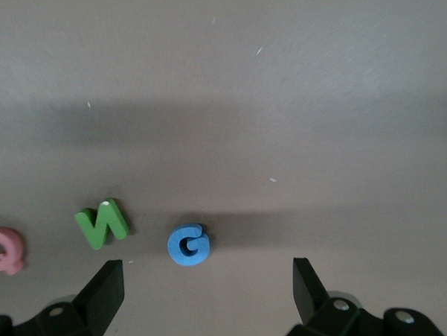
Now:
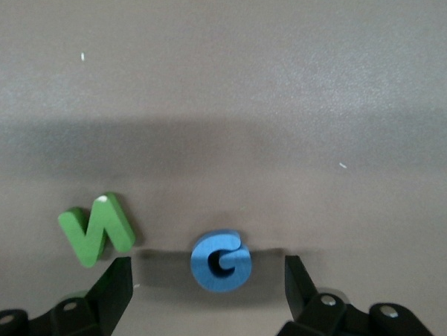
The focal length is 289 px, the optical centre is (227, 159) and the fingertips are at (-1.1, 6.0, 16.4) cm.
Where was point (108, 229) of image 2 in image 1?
[110, 223]
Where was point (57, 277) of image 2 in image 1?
[74, 256]
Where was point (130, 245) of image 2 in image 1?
[125, 234]
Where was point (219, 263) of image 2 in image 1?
[187, 246]
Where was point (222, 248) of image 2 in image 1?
[189, 236]
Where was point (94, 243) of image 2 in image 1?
[100, 233]
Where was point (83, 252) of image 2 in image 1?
[93, 239]
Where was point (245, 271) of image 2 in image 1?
[204, 251]
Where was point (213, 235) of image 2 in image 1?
[183, 227]
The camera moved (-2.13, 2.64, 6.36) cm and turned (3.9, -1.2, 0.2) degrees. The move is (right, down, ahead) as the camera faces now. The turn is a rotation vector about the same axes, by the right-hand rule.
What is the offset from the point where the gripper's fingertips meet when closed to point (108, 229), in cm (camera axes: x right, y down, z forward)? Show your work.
In image 1: (110, 223)
Lens distortion: small
Corrected for the turn = (110, 223) rotated by (-3.9, 1.2, -0.2) degrees = (115, 244)
Shift in y = 244 − 229 = 15 px
Pixels from centre = 244 − 159 = 85 px
Depth = (focal length × move down − pixels from centre × move ahead) / shift = (289 × 2.64 − 85 × 6.36) / 15 = (762.96 − 540.6) / 15 = 222.36 / 15 = 14.8 cm
Right of the camera = (x − centre x) × depth / focal length = (108 − 227) × 14.8 / 289 = -6.1 cm
Down from the camera = (y − centre y) × depth / focal length = (229 − 159) × 14.8 / 289 = 3.6 cm
From the fingertips = (right, down, depth) − fingertips = (-6.1, 3.6, 14.8) − (-1.1, 6.0, 16.4) = (-5.0, -2.4, -1.6) cm
Between the fingers? no
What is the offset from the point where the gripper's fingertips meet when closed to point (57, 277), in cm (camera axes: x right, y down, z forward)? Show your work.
In image 1: (74, 256)
Lens distortion: small
Corrected for the turn = (74, 256) rotated by (-3.9, 1.2, -0.2) degrees = (78, 278)
Shift in x = 78 − 57 = 21 px
Pixels from centre = 78 − 227 = -149 px
Depth = (focal length × move right − pixels from centre × move ahead) / shift = (289 × (-2.13) − (-149) × 6.36) / 21 = (-615.57 − (-947.64)) / 21 = 332.07 / 21 = 15.8 cm
Right of the camera ≈ -9.4 cm
Down from the camera ≈ 6.6 cm
From the fingertips = (right, down, depth) − fingertips = (-9.4, 6.6, 15.8) − (-1.1, 6.0, 16.4) = (-8.3, 0.6, -0.6) cm
Between the fingers? no
